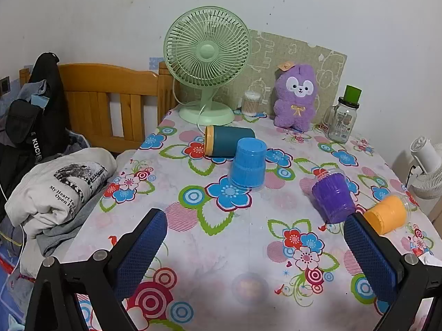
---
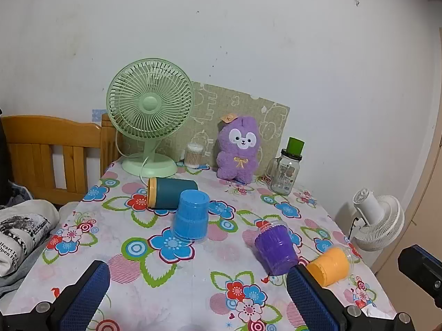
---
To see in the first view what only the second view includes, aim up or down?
up
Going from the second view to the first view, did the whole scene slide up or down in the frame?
up
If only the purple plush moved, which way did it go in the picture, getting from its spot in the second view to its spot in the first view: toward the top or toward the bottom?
toward the top
